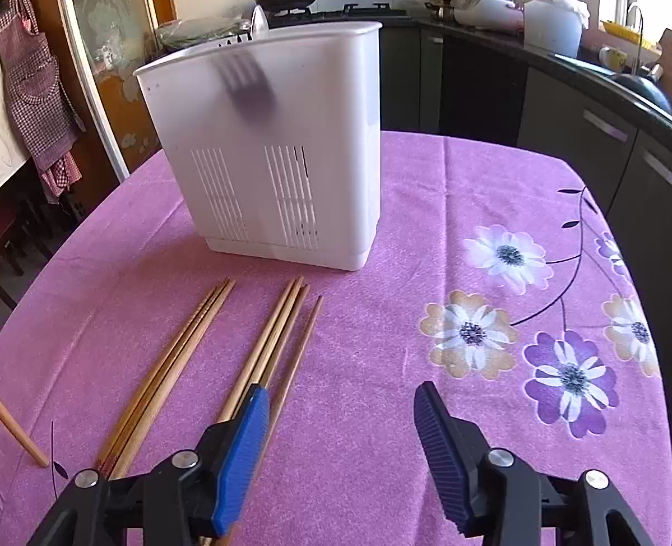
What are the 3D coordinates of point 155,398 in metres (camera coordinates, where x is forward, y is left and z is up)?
(0.179, 0.110, -0.073)

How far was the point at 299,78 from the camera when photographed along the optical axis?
0.147 meters

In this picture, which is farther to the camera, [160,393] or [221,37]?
[221,37]

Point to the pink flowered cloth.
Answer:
(452, 399)

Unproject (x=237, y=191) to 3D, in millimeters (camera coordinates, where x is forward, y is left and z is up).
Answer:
(214, 64, 53)

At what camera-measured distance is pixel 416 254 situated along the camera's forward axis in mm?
250

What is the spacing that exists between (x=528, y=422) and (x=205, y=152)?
0.805ft

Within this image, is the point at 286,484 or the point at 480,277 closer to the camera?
the point at 286,484

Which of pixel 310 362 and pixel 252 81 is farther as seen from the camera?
pixel 310 362

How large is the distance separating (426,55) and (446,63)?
0.249m

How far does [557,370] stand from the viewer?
0.172m

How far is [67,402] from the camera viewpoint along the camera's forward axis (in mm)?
180

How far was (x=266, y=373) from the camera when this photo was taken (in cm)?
18.8

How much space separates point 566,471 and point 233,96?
26.6 centimetres

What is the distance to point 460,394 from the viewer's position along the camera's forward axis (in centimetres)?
17.1

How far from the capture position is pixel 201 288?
246 millimetres

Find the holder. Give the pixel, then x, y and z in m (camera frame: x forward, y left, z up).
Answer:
(278, 147), at (0.181, 0.032, 0.070)

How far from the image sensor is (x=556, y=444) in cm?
14.1

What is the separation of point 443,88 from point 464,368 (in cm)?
147.7
